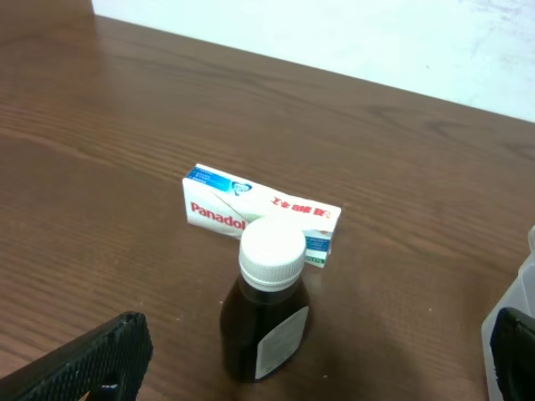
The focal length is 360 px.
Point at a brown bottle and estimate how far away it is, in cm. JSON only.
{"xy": [266, 305], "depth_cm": 17.1}
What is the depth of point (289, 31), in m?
0.57
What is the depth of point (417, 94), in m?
0.58
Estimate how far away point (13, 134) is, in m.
0.37
